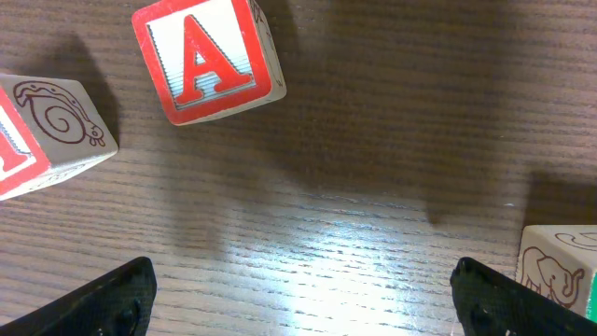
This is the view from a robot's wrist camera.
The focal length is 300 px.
Prompt: Am I, at my fingertips, closer than 0.17 m to the block at x=206, y=42? Yes or no?
Response: Yes.

Prompt: What's the fingertip-to-target distance if the target is the cube at x=556, y=270? Answer in a sentence.
Response: The fingertips are 0.079 m from the cube at x=556, y=270.

